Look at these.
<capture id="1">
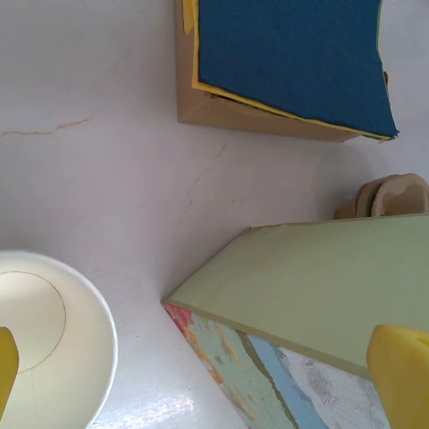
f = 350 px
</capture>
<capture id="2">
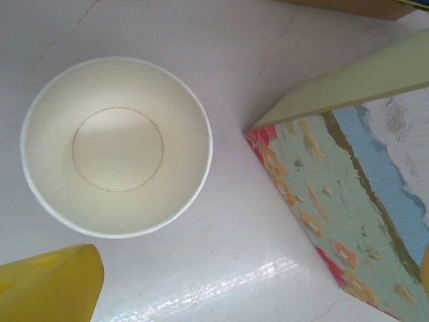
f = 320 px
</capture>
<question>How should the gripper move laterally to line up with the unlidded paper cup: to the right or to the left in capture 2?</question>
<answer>Left</answer>
